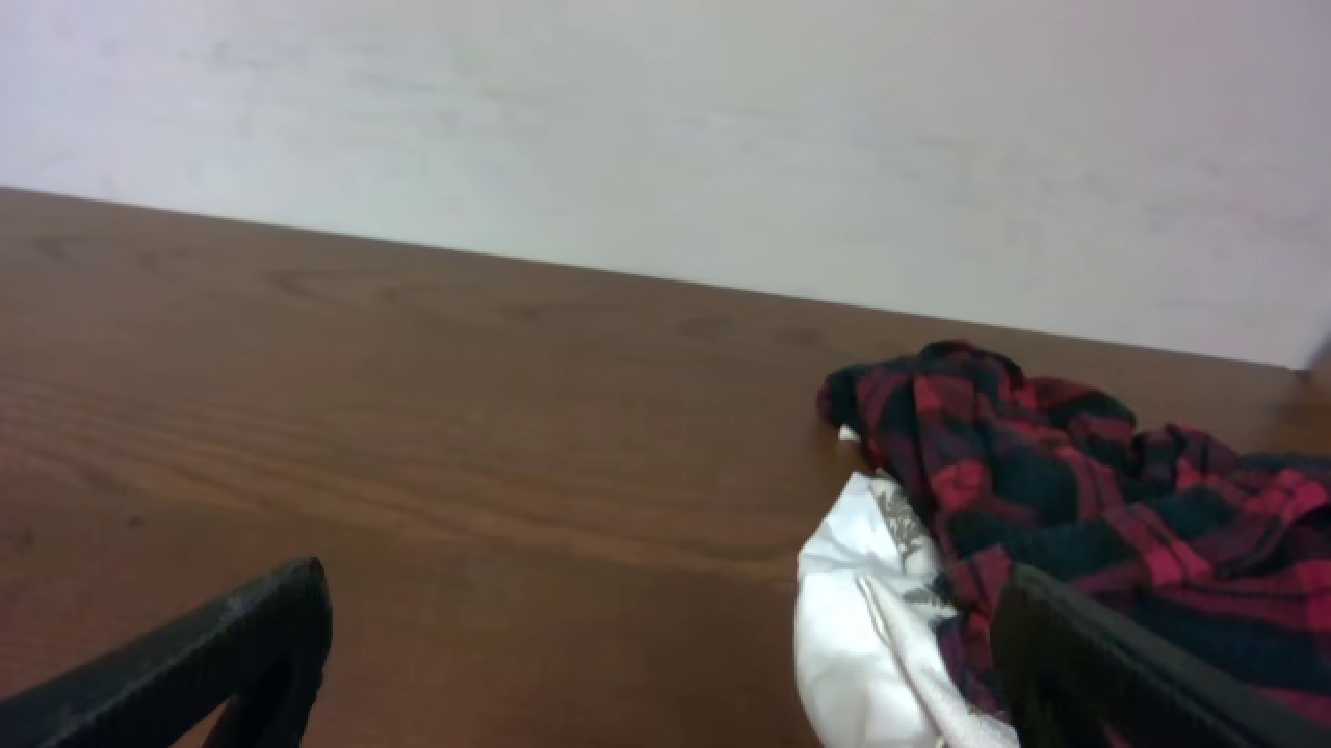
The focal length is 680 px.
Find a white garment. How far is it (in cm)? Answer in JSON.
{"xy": [880, 697], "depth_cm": 25.6}
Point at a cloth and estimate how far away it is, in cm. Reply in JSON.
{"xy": [1180, 528], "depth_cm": 26.7}
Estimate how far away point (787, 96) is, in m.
0.54
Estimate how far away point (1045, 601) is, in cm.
8.4
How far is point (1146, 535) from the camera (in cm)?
25.9
